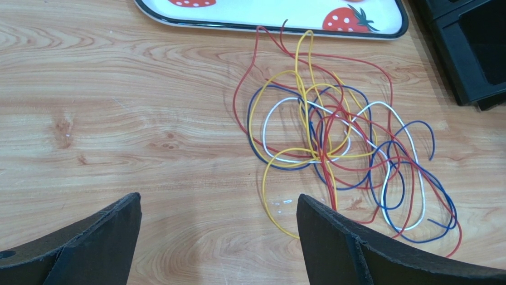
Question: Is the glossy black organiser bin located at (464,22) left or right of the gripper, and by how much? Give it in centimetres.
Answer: Right by 30.5 cm

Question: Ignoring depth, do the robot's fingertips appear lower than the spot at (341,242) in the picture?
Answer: No

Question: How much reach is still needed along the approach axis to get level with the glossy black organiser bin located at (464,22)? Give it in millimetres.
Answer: About 294 mm

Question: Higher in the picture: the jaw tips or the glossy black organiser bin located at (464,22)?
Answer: The glossy black organiser bin located at (464,22)

